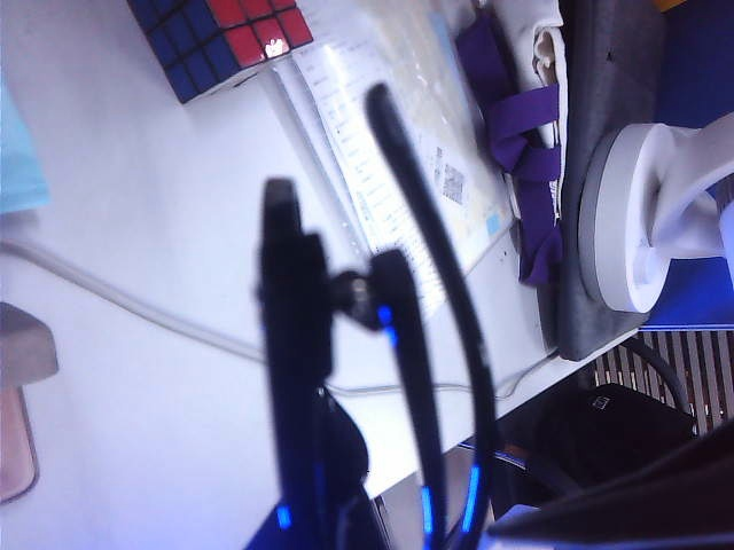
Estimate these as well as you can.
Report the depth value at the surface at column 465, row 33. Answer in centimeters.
Somewhere near 48.5 cm.
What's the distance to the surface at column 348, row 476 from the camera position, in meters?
About 0.098 m from the camera.
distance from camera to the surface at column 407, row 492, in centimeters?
About 142.3 cm from the camera.
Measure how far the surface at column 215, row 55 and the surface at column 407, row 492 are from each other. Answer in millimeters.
My estimate is 1368 mm.
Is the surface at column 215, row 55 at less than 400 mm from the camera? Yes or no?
yes
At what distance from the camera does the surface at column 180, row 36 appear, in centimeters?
The depth is 26.2 cm.
